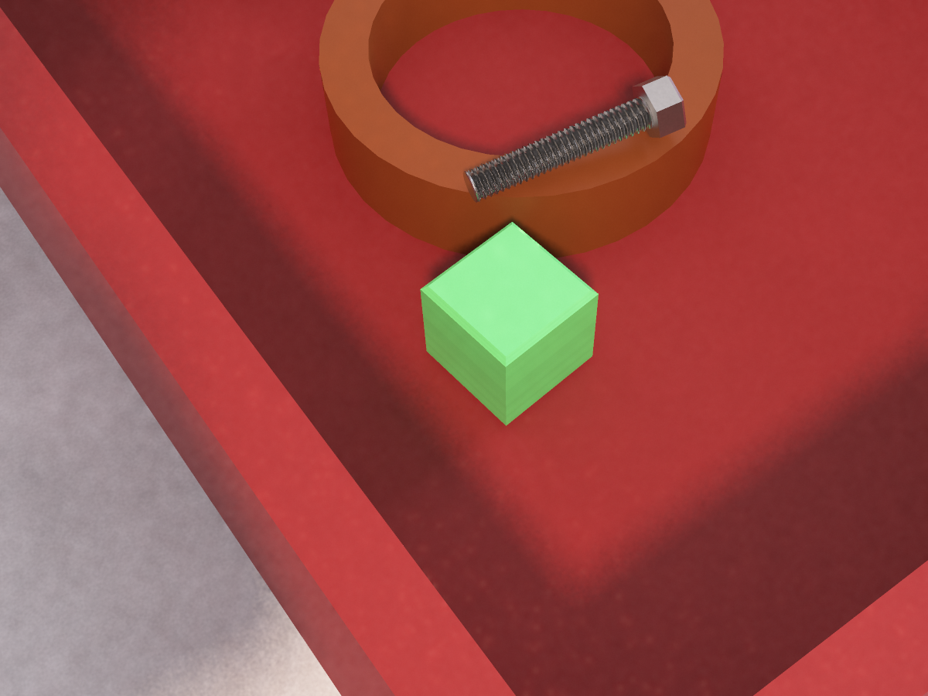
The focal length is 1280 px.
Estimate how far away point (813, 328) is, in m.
0.298
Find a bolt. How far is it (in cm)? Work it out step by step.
Pixel: (584, 138)
Edges: (468, 188), (681, 97)
Apparent span = sqrt((681 - 468)^2 + (188 - 97)^2) = 232 px
Actual span ≈ 5.2 cm
Distance = focal length * actual span / apparent span = 1280 * 5.2 / 232 = 28.7 cm
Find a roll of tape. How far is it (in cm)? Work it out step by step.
Pixel: (548, 202)
Edges: (330, 129), (711, 129)
Apparent span = 711 - 330 = 381 px
Actual span ≈ 9.3 cm
Distance = focal length * actual span / apparent span = 1280 * 9.3 / 381 = 31.2 cm
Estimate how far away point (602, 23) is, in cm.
35.2
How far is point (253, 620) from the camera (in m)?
0.266
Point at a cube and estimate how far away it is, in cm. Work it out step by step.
Pixel: (509, 322)
Edges: (461, 259), (559, 381)
Apparent span = sqrt((559 - 461)^2 + (381 - 259)^2) = 156 px
Actual span ≈ 3.6 cm
Distance = focal length * actual span / apparent span = 1280 * 3.6 / 156 = 29.5 cm
